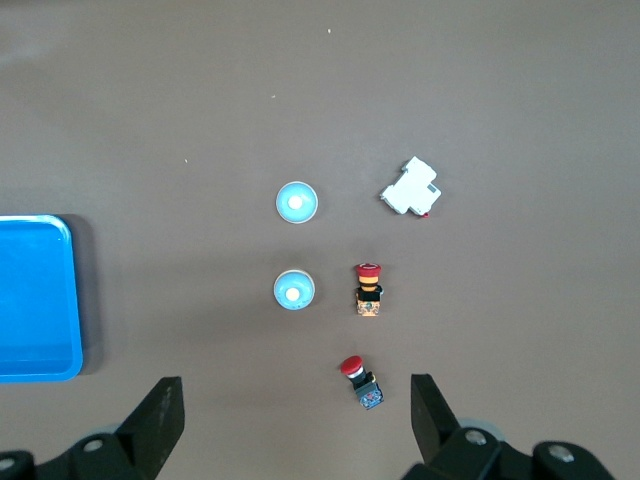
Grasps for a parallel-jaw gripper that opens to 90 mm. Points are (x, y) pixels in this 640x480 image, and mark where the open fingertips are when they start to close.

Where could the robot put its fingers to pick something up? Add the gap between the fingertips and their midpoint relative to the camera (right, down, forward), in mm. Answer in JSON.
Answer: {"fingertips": [[270, 279], [318, 297]], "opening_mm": 81, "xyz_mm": [-43, 73, 608]}

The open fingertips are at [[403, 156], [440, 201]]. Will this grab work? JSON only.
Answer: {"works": true}

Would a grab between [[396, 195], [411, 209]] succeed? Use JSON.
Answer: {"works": false, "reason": "too_narrow"}

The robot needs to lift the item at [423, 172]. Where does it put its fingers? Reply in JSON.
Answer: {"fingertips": [[390, 178], [432, 211]]}

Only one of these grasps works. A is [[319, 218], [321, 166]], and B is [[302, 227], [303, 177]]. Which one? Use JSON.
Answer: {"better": "B", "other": "slips"}

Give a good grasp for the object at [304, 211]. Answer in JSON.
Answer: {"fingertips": [[297, 176], [297, 228]]}

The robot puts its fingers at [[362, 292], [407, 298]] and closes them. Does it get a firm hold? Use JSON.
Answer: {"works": false, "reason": "finger_hits_object"}

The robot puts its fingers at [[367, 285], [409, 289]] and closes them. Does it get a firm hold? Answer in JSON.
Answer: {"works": false, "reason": "finger_hits_object"}

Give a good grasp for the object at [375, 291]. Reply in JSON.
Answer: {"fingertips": [[350, 288], [387, 287]]}

